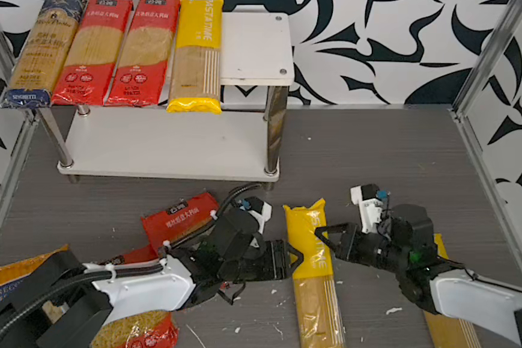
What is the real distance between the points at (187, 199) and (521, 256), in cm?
75.8
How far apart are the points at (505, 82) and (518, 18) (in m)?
0.15
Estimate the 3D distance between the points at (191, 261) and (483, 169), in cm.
88.6
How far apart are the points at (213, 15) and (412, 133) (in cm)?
67.4
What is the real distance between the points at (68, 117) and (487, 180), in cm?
106.5
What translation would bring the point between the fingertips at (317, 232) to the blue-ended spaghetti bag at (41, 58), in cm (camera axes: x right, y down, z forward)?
-50.5, -32.3, -9.7
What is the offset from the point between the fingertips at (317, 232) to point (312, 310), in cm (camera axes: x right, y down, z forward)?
-1.9, 13.9, -4.4
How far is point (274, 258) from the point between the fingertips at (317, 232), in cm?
16.6
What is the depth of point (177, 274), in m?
0.62
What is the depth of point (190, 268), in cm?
65.4
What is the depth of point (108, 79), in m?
0.78
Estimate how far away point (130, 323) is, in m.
0.84
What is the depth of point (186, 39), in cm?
84.7
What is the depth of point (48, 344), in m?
0.45
